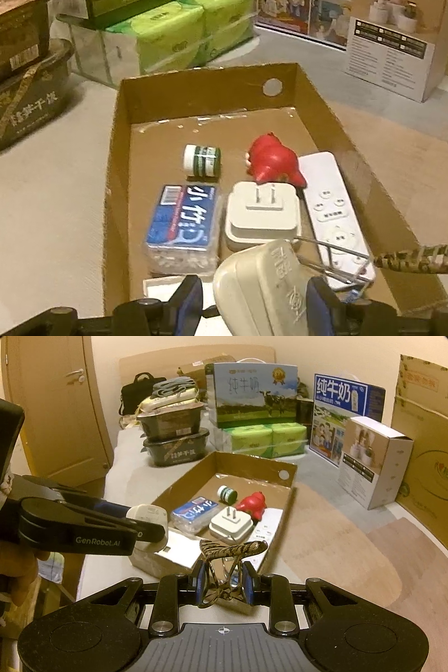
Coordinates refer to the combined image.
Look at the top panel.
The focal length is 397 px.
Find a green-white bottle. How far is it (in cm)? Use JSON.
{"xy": [201, 160], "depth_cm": 37.8}
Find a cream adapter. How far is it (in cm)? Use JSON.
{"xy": [264, 303], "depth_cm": 13.4}
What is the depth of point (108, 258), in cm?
25.2
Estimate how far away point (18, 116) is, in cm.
43.3
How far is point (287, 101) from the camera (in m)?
0.490
